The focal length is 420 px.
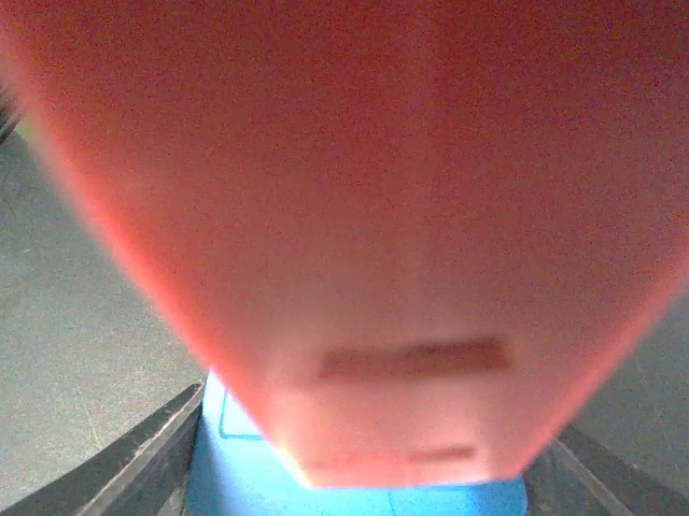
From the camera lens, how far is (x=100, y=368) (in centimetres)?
17.7

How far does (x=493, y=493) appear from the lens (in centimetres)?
7.5

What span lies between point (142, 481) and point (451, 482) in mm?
51

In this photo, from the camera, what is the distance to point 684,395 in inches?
6.62

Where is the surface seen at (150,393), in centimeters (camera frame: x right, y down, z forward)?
(-7.7, 5.5, 17.0)

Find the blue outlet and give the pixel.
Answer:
(355,500)

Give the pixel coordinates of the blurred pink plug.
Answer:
[355,215]

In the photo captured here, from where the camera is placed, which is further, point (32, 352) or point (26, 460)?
point (32, 352)

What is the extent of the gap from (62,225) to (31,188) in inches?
1.61

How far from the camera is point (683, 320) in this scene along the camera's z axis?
0.188 m

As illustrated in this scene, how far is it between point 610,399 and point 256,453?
15.6 cm

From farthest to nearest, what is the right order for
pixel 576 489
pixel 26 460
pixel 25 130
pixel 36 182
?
pixel 25 130 > pixel 36 182 > pixel 26 460 > pixel 576 489

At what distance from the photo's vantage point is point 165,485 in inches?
2.73

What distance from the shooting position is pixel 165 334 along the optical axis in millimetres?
186

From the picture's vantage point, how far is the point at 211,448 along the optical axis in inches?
3.03

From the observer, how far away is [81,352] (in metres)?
0.181

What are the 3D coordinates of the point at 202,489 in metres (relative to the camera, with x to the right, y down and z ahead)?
(-0.025, 0.042, 0.075)

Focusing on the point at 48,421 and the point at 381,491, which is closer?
the point at 381,491

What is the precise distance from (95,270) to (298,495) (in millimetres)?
180
